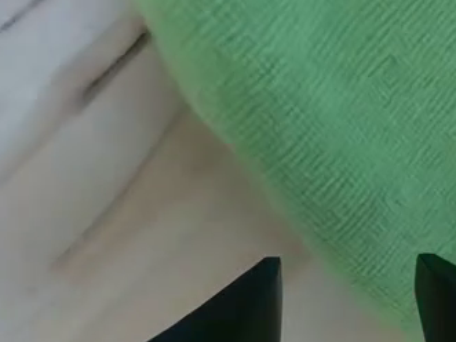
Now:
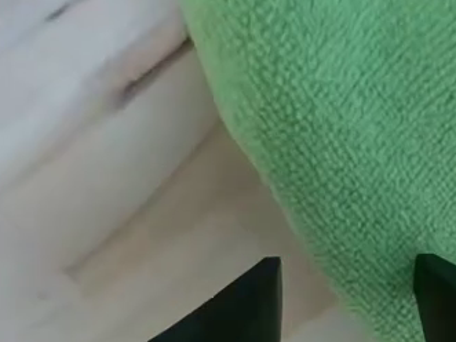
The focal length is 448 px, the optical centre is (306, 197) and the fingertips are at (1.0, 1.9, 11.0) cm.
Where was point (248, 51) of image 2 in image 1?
[204, 33]
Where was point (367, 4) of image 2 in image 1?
out of view
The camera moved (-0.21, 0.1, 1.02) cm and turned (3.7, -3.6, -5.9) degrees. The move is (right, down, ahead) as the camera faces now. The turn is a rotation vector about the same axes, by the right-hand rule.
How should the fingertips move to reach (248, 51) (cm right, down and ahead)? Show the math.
Same point in image 1: (204, 33)
Lens distortion: small
With the camera's turn undone = (204, 33) rotated by (-3.7, 3.6, 5.9) degrees = (250, 59)
Shift in y = 59 - 51 = 8 px, too small to triangulate
Estimated depth: about 10.0 cm
Right of the camera = (x - centre x) * depth / focal length = (248 - 306) * 10.0 / 448 = -1.3 cm
Down from the camera = (y - centre y) * depth / focal length = (51 - 197) * 10.0 / 448 = -3.3 cm
From the fingertips = (right, down, depth) - fingertips = (-1.3, -3.3, 10.0) - (1.0, 1.9, 11.0) = (-2.3, -5.2, -1.0) cm
Between the fingers? no
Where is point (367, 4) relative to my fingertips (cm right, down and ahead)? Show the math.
Same point in image 1: out of view, so can't triangulate
Estimated depth: about 10.8 cm
Right of the camera = (x - centre x) * depth / focal length = (367 - 306) * 10.8 / 448 = 1.5 cm
Down from the camera = (y - centre y) * depth / focal length = (4 - 197) * 10.8 / 448 = -4.7 cm
From the fingertips = (right, down, depth) - fingertips = (1.5, -4.7, 10.8) - (1.0, 1.9, 11.0) = (0.5, -6.6, -0.2) cm
Between the fingers? no
